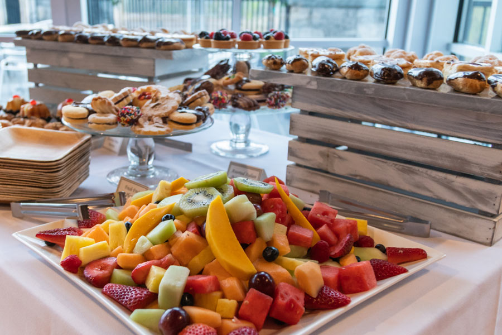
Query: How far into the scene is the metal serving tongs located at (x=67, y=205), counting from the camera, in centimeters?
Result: Roughly 102.4 cm.
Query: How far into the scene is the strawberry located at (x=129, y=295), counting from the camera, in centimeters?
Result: Roughly 78.5 cm.
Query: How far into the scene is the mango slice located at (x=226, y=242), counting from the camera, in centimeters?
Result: Roughly 80.7 cm.
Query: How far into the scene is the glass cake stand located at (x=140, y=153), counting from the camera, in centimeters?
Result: Roughly 129.1 cm.
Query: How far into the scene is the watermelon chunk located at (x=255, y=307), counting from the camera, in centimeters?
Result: Roughly 76.3 cm.
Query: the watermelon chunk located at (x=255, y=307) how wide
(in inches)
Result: Roughly 1.2 in.
